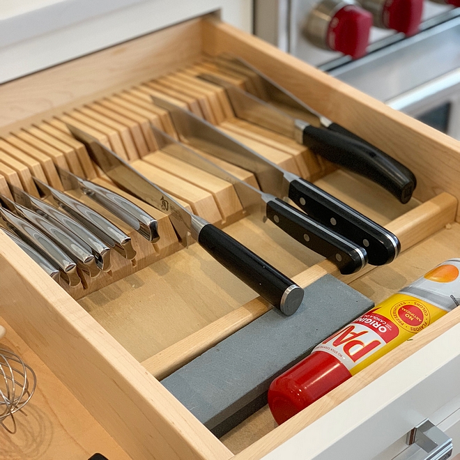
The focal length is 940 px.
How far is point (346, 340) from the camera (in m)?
0.741
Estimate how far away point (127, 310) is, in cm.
83.6
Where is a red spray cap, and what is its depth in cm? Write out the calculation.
Location: (304, 384)
Edges: (270, 408), (339, 361)
Size in pixels = sqrt((339 - 270)^2 + (408 - 361)^2) = 83 px
Physical size: about 6.4 cm
Depth = focal length * physical size / size in pixels = 940 * 6.4 / 83 = 72.5 cm
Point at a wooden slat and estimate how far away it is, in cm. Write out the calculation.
Location: (256, 307)
Edges: (148, 369), (454, 204)
Size in pixels = sqrt((454 - 148)^2 + (369 - 204)^2) = 348 px
Physical size: about 29.3 cm
Depth = focal length * physical size / size in pixels = 940 * 29.3 / 348 = 79.1 cm
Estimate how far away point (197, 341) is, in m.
0.765
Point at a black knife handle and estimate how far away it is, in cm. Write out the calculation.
Location: (361, 158)
Edges: (305, 127), (414, 187)
Size in pixels = sqrt((414 - 305)^2 + (187 - 127)^2) = 124 px
Physical size: about 12.1 cm
Depth = focal length * physical size / size in pixels = 940 * 12.1 / 124 = 91.7 cm
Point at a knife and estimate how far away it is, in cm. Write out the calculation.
Location: (288, 186)
Edges: (152, 98), (396, 255)
Size in pixels = sqrt((396 - 152)^2 + (255 - 98)^2) = 290 px
Physical size: about 27.2 cm
Depth = focal length * physical size / size in pixels = 940 * 27.2 / 290 = 88.2 cm
